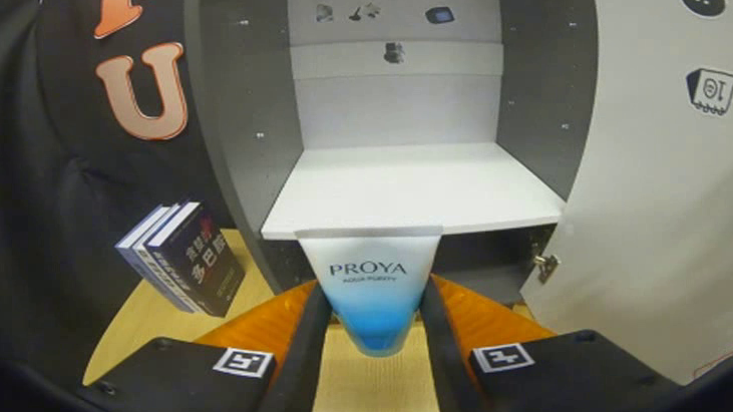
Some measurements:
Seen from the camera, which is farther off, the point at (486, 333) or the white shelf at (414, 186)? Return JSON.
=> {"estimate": "white shelf at (414, 186)"}
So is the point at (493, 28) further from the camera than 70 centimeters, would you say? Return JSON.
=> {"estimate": false}
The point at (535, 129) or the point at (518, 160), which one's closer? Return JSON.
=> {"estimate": "point at (535, 129)"}
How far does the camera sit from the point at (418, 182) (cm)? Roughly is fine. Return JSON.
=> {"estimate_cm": 46}
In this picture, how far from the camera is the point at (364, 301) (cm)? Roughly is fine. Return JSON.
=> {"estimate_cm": 13}
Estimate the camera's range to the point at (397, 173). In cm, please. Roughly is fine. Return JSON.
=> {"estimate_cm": 49}
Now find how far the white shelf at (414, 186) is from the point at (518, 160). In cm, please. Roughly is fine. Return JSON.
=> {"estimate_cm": 20}
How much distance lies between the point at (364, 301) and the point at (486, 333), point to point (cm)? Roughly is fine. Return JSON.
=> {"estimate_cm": 5}
